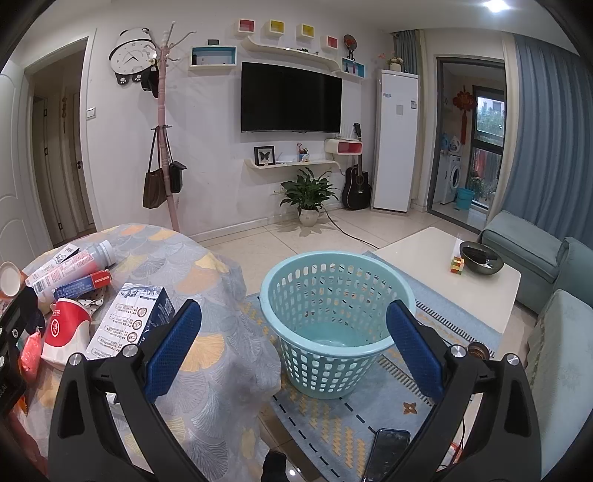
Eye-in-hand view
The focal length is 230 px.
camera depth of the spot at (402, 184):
94.4 in
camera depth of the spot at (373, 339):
17.9 in
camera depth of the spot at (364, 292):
18.7 in
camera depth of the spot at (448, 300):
26.5 in
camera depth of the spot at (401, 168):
91.2 in
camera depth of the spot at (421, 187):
100.9 in
